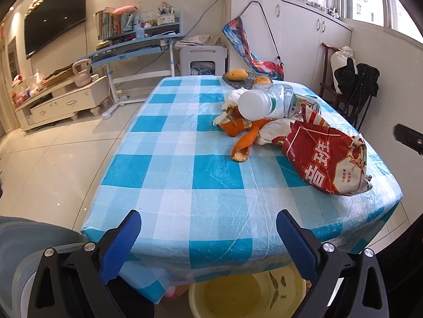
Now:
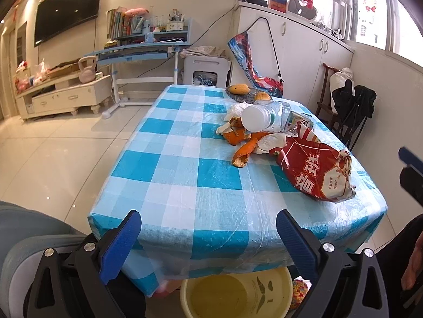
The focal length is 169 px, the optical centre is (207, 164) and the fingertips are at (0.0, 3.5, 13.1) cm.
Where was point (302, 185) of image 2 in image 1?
[312, 178]
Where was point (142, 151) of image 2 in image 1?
[132, 154]
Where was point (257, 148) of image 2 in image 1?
[259, 138]
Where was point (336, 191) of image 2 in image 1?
[350, 185]
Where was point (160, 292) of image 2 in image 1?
[169, 295]
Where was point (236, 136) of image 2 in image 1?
[234, 126]
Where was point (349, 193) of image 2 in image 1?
[365, 188]
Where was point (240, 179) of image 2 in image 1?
[242, 176]
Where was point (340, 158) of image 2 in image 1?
[353, 147]
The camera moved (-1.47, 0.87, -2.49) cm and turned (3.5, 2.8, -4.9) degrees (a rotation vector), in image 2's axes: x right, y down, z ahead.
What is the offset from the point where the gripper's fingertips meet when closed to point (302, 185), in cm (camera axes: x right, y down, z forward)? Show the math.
Match in image 1: (312, 178)
Lens distortion: noticeable, but triangulation still works here
Corrected for the turn = (312, 178) rotated by (-3.5, -2.8, 4.9) degrees = (300, 196)
Disparity in y = 196 - 185 = 11 px
Pixels from centre = 196 - 164 = 32 px
Depth = (focal length * move down - pixels from centre * move ahead) / disparity = (169 * 0.87 - 32 * (-2.49)) / 11 = (147.03 - (-79.68)) / 11 = 226.71 / 11 = 20.6 cm
Right of the camera ~ 13.3 cm
Down from the camera ~ 2.9 cm
From the fingertips = (right, down, depth) - fingertips = (13.3, 2.9, 20.6) - (0.0, 3.5, 13.1) = (13.3, -0.6, 7.5) cm
Would the fingertips close on that exact spot? no
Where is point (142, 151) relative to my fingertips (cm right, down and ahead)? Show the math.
Match in image 1: (132, 154)
Lens distortion: too large to triangulate
Depth by eye ~ 23.4 cm
Right of the camera ~ -9.6 cm
Down from the camera ~ -1.8 cm
From the fingertips = (right, down, depth) - fingertips = (-9.6, -1.8, 23.4) - (0.0, 3.5, 13.1) = (-9.6, -5.3, 10.3) cm
Would the fingertips close on that exact spot? no
